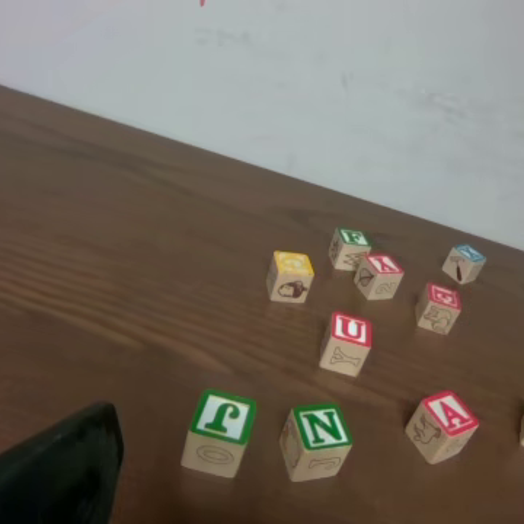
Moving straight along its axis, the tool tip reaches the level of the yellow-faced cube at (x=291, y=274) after 27.1 centimeters.
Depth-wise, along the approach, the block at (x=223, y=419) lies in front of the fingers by 11.7 centimeters.
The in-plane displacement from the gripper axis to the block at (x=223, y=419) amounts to 5.8 centimeters left and 11.2 centimeters down.
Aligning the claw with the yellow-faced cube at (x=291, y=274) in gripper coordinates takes 3.4 centimeters left and 10.6 centimeters down.
